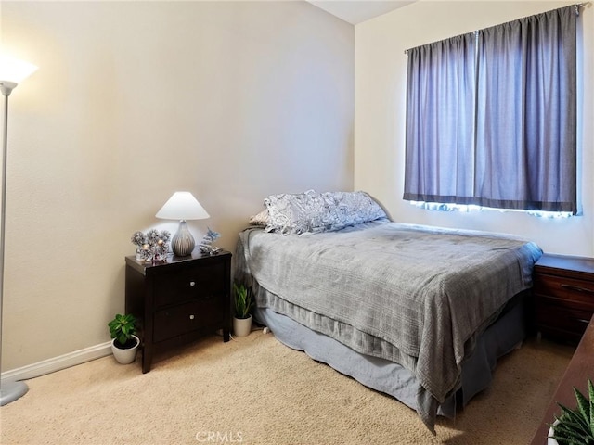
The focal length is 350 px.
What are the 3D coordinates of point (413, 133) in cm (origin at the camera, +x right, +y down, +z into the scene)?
(113, -87, 337)

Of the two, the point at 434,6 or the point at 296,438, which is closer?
the point at 296,438

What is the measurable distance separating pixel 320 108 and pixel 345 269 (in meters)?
2.12

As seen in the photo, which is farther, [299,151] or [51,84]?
[299,151]

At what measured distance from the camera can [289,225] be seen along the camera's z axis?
2693 millimetres

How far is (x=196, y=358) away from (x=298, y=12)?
3116mm

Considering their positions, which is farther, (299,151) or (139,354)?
(299,151)

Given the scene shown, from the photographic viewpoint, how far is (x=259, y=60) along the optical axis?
297 centimetres

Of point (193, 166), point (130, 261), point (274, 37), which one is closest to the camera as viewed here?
point (130, 261)

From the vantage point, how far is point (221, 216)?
9.16 ft

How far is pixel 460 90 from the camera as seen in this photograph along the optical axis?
304cm

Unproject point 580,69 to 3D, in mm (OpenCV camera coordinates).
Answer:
(2036, -1103, 2484)

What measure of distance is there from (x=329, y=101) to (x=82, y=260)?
2.69 metres

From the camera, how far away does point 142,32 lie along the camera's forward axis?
230 centimetres

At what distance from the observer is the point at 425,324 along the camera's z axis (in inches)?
60.7

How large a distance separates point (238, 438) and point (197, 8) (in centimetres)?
277

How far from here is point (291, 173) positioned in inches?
130

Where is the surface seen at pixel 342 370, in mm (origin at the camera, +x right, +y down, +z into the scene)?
(261, 857, 2004)

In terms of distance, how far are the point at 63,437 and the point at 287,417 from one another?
3.22 ft

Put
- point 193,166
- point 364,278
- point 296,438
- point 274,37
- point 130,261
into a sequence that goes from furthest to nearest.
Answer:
1. point 274,37
2. point 193,166
3. point 130,261
4. point 364,278
5. point 296,438

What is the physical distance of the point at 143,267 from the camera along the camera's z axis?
2023 millimetres

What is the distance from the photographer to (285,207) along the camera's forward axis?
279 cm

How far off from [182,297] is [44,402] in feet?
2.72
